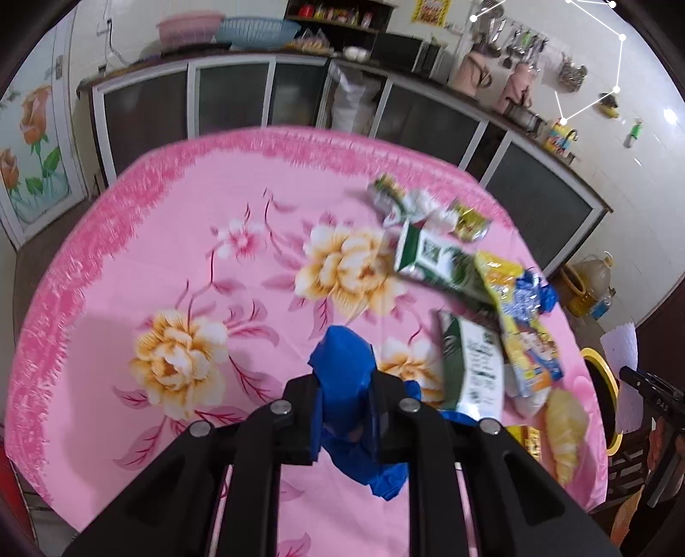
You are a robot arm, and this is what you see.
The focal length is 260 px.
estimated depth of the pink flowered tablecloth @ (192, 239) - 259 mm
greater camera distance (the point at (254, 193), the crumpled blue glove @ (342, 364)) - the point at (254, 193)
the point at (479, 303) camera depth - 301 mm
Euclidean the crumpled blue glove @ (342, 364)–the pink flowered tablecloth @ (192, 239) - 246 mm
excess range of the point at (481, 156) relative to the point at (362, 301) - 817 mm
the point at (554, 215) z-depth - 955 mm
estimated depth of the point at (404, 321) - 263 mm
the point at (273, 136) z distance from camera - 477 mm
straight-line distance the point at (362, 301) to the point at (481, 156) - 1278 mm
